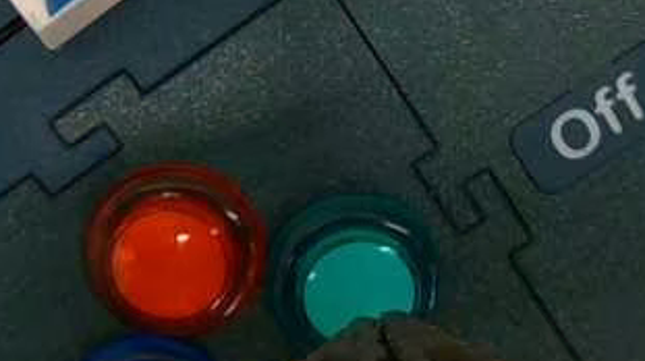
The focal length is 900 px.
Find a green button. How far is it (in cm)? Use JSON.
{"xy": [357, 274], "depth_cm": 15.6}
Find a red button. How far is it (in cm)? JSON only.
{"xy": [173, 239], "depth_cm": 15.3}
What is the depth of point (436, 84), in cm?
15.6
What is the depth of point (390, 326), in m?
0.13
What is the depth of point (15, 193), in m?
0.16
